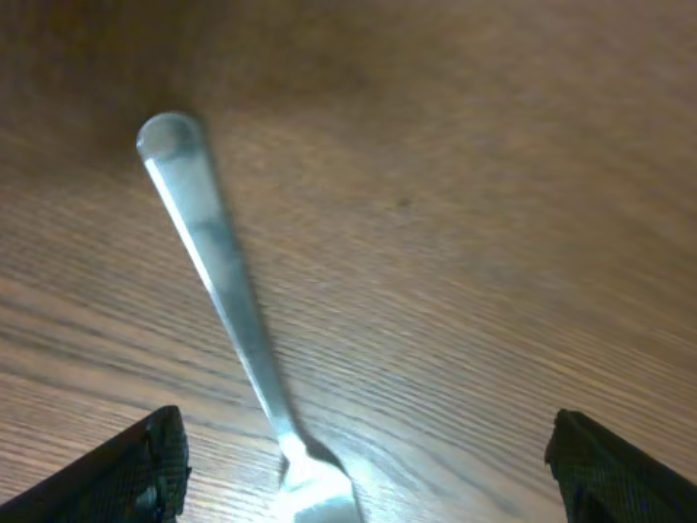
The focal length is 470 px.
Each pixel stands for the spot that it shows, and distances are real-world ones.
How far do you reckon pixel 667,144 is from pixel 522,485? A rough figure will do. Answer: 15 centimeters.
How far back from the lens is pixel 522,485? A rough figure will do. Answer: 19 centimeters.
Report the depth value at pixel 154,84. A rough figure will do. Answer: 15 centimeters.
